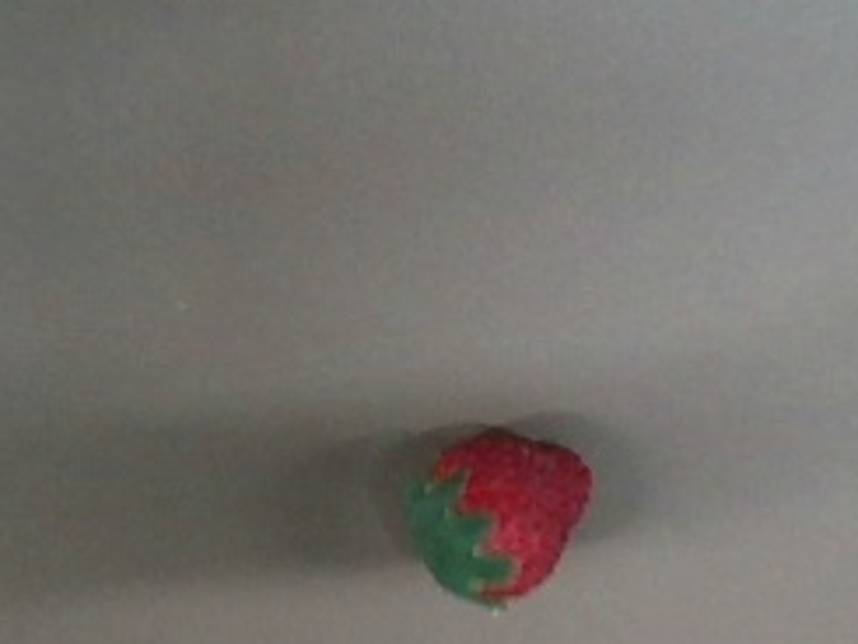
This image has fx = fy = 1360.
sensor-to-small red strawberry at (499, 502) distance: 25.6 cm.
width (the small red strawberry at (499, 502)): 2.9 cm.
